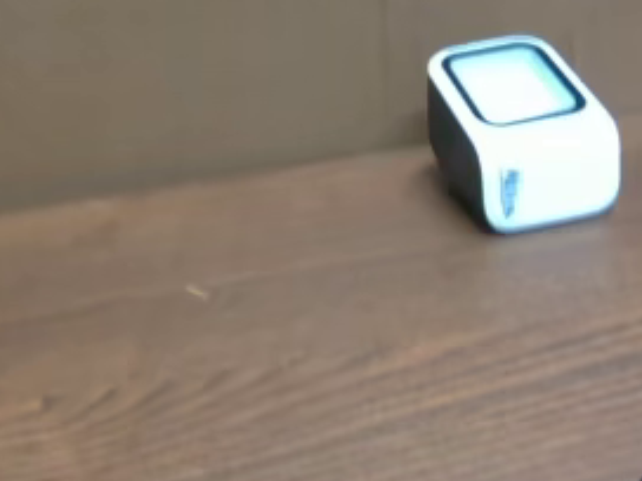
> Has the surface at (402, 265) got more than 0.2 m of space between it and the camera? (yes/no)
Yes.
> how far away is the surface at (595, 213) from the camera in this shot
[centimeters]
It's about 51.9 cm away.
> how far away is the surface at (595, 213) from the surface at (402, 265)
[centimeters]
The distance is about 13.3 cm.
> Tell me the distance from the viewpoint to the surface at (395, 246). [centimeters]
Roughly 50.6 cm from the viewpoint.
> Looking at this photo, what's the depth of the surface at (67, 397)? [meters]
That's 0.392 m.
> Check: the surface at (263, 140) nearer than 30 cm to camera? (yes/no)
No.
